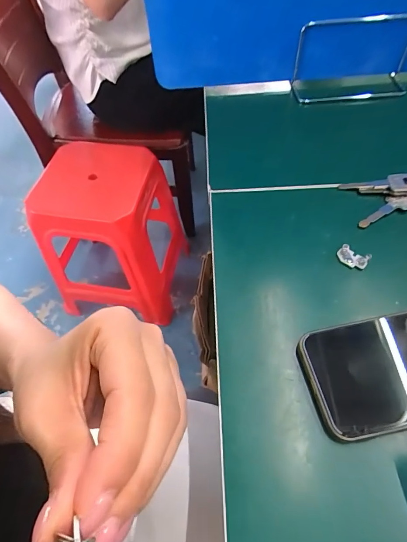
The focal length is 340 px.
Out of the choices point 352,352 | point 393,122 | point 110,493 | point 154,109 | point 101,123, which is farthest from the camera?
point 101,123

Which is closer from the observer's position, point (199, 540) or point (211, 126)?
point (199, 540)

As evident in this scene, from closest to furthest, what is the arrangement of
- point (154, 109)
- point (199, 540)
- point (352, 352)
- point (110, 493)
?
point (110, 493)
point (199, 540)
point (352, 352)
point (154, 109)

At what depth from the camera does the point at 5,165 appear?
1772mm

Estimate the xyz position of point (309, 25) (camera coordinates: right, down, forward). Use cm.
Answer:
(13.3, -30.7, 42.2)

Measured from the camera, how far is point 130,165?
0.826 m

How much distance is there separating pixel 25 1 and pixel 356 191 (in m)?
1.138

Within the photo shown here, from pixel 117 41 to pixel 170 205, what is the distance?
18.18 inches

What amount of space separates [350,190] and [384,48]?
239 mm

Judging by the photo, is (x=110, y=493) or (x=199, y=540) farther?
(x=199, y=540)

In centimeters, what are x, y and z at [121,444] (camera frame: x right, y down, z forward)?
(-2.7, 5.7, 11.2)

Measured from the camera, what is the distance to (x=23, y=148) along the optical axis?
1.817m

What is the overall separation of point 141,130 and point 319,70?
22.43 inches

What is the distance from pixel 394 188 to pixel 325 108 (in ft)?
0.640

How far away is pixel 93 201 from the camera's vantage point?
0.778 meters

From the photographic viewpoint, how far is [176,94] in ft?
2.589

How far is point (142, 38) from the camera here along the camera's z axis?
2.572 ft

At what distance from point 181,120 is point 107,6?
0.290 meters

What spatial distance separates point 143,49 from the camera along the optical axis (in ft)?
2.612

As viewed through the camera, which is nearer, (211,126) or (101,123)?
(211,126)

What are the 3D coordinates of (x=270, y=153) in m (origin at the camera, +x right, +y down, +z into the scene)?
(0.118, -0.205, 0.588)

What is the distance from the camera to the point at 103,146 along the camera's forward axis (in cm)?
89.5

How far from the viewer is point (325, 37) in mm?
435
